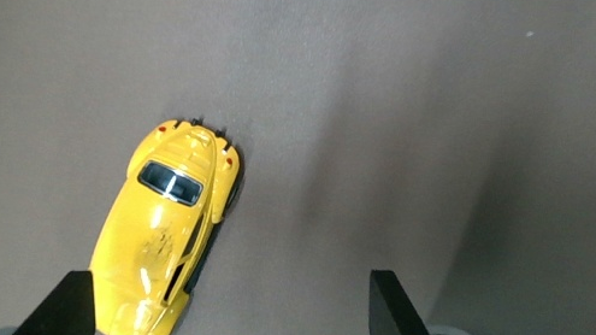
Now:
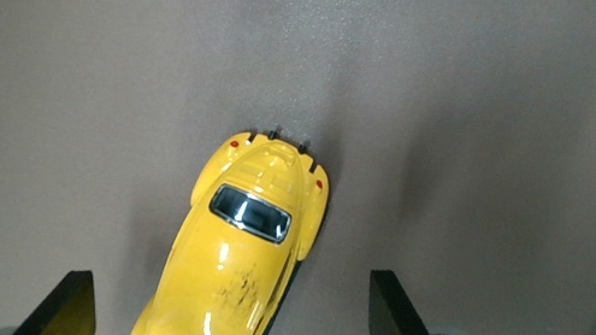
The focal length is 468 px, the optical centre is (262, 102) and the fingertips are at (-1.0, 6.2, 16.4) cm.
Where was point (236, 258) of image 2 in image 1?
[157, 218]
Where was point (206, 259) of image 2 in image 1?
[133, 219]
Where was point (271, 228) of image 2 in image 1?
[188, 195]
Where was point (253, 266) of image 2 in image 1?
[170, 224]
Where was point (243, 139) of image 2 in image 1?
[170, 125]
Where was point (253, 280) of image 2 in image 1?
[170, 234]
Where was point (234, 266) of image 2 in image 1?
[155, 224]
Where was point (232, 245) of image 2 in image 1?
[155, 207]
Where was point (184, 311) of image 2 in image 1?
[115, 259]
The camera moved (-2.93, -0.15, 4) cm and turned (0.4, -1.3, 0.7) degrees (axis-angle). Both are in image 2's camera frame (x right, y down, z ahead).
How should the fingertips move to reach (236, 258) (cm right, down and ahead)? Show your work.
Match in image 1: (157, 218)
Lens distortion: small
Without the rotation = (157, 218) rotated by (-0.4, 1.3, -0.7) degrees = (169, 222)
Shift in x = 169 − 236 = -67 px
Pixels from centre = 169 − 262 = -93 px
Depth = (focal length × move right − pixels from centre × move ahead) / shift = (468 × (-2.93) − (-93) × 4) / (-67) = (-1371.24 − (-372)) / (-67) = -999.24 / (-67) = 14.9 cm
Right of the camera = (x − centre x) × depth / focal length = (236 − 262) × 14.9 / 468 = -0.8 cm
Down from the camera = (y − centre y) × depth / focal length = (258 − 102) × 14.9 / 468 = 5.0 cm
From the fingertips = (right, down, depth) − fingertips = (-0.8, 5.0, 14.9) − (-1.0, 6.2, 16.4) = (0.2, -1.2, -1.5) cm
Between the fingers? maybe
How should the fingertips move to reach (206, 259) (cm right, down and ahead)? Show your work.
Match in image 1: (133, 219)
Lens distortion: small
Without the rotation = (133, 219) rotated by (-0.4, 1.3, -0.7) degrees = (146, 223)
Shift in x = 146 − 206 = -60 px
Pixels from centre = 146 − 262 = -116 px
Depth = (focal length × move right − pixels from centre × move ahead) / shift = (468 × (-2.93) − (-116) × 4) / (-60) = (-1371.24 − (-464)) / (-60) = -907.24 / (-60) = 15.1 cm
Right of the camera = (x − centre x) × depth / focal length = (206 − 262) × 15.1 / 468 = -1.8 cm
Down from the camera = (y − centre y) × depth / focal length = (259 − 102) × 15.1 / 468 = 5.1 cm
From the fingertips = (right, down, depth) − fingertips = (-1.8, 5.1, 15.1) − (-1.0, 6.2, 16.4) = (-0.8, -1.1, -1.3) cm
Between the fingers? maybe
